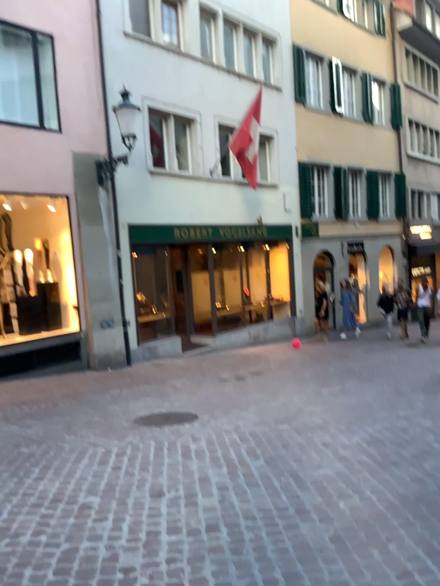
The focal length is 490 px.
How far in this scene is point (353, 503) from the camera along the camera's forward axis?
9.56 feet

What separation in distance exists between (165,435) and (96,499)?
1383 millimetres

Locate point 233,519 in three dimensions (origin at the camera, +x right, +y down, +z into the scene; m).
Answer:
(0.08, 1.31, 2.75)

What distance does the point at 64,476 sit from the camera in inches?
138

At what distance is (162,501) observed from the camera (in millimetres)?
3029

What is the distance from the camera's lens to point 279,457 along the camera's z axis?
12.3ft

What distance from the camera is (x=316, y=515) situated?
9.15ft

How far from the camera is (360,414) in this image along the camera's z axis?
15.8ft

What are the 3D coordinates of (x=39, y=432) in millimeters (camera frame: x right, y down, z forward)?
(-1694, 1376, 4613)

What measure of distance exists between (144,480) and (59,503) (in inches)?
22.7

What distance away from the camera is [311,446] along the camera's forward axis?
3996 millimetres

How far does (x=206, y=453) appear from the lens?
392 centimetres

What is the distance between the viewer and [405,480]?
3211 mm

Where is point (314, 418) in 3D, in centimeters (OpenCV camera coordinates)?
(92, 129, 476)
